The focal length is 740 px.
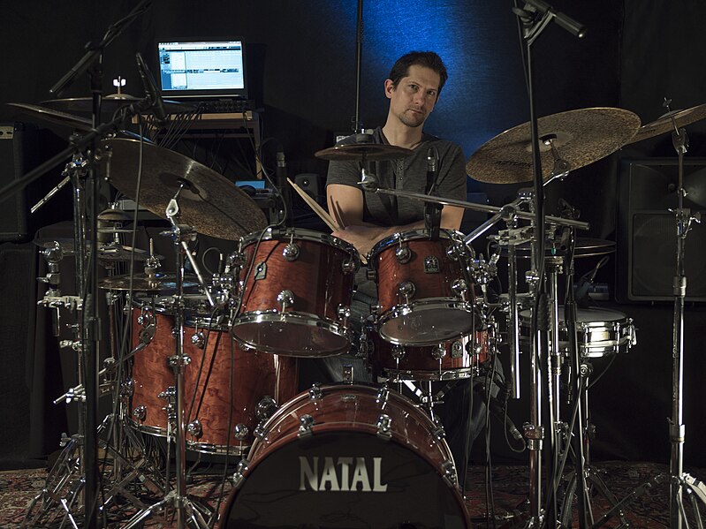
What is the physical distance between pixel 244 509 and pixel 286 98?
9.13 ft

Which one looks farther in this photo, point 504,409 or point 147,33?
point 147,33

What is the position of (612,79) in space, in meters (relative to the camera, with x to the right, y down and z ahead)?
(1.47, -1.05, 4.22)

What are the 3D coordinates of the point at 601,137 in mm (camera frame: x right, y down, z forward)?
(860, -441, 2580)

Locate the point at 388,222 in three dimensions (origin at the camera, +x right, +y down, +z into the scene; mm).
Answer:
(163, -192, 3443)

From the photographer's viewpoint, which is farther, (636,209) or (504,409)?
(636,209)

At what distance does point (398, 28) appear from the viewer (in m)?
4.34

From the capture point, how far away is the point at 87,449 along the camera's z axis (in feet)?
6.26

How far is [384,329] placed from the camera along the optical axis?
2.60 metres

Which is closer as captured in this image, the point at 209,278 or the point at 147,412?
the point at 147,412

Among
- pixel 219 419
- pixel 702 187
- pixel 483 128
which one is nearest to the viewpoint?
pixel 219 419

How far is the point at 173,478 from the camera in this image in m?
3.63

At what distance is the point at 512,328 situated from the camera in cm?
240

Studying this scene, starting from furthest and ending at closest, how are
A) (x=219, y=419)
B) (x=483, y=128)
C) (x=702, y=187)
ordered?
1. (x=483, y=128)
2. (x=702, y=187)
3. (x=219, y=419)

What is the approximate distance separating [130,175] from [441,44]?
2.38 metres

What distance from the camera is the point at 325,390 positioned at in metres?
2.45

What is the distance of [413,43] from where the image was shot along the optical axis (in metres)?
4.34

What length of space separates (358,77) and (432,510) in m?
2.29

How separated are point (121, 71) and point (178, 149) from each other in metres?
0.60

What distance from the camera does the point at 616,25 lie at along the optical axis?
4219 mm

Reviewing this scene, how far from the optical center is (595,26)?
13.9ft

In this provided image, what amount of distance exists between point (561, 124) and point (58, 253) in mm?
2024

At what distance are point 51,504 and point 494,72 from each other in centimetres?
322
